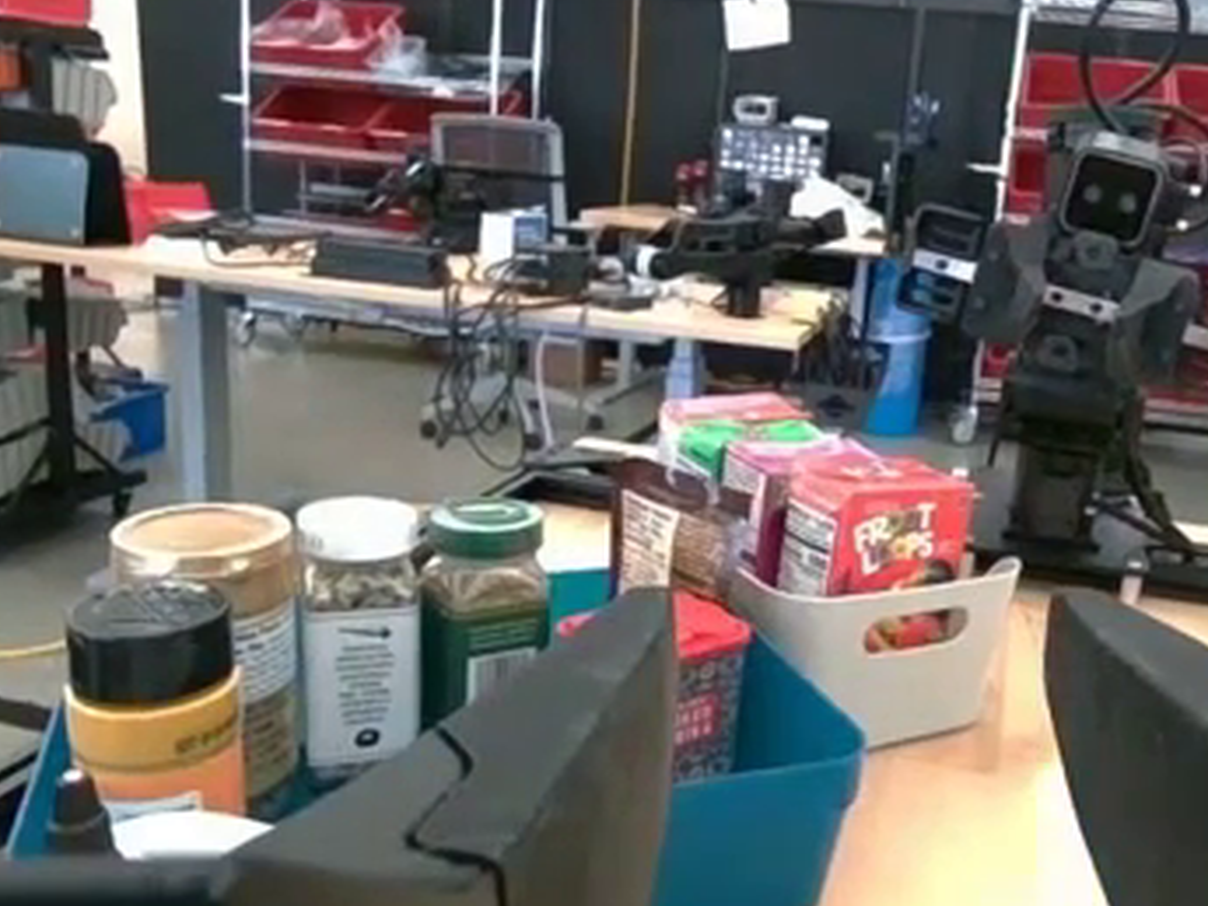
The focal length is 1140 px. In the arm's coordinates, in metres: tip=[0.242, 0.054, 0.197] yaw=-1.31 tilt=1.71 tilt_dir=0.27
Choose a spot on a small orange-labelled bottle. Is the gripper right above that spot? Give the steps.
Small orange-labelled bottle: pixel (152, 708)
Going straight down, the gripper lands: below the picture
Offset right in the picture ~ -0.175 m
Offset up in the picture ~ 0.198 m
Picture right, in the arm's axes = (cos(yaw), sin(yaw)) = (cos(-1.31), sin(-1.31)) = (0.258, -0.966)
Picture up, in the arm's axes = (-sin(yaw), cos(yaw)) = (0.966, 0.258)
Move = offset right * picture right + offset up * picture up = -0.175 * (0.258, -0.966) + 0.198 * (0.966, 0.258) = (0.146, 0.220) m
Target = tip + move = (0.242, 0.054) + (0.146, 0.220) = (0.388, 0.274) m
Distance to move = sqrt(0.146**2 + 0.220**2) = 0.264 m
Lined up (within 0.02 m)? 0.264 >= 0.02, so no
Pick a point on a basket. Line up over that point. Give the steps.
Basket: pixel (908, 690)
Going straight down, the gripper lands: below the picture
Offset right in the picture ~ 0.072 m
Offset up in the picture ~ 0.374 m
Picture right, in the arm's axes = (cos(yaw), sin(yaw)) = (cos(-1.31), sin(-1.31)) = (0.258, -0.966)
Picture up, in the arm's axes = (-sin(yaw), cos(yaw)) = (0.966, 0.258)
Move = offset right * picture right + offset up * picture up = 0.072 * (0.258, -0.966) + 0.374 * (0.966, 0.258) = (0.380, 0.027) m
Target = tip + move = (0.242, 0.054) + (0.380, 0.027) = (0.622, 0.081) m
Distance to move = sqrt(0.380**2 + 0.027**2) = 0.381 m
Lined up to begin with (within 0.02 m)? 0.381 >= 0.02, so no
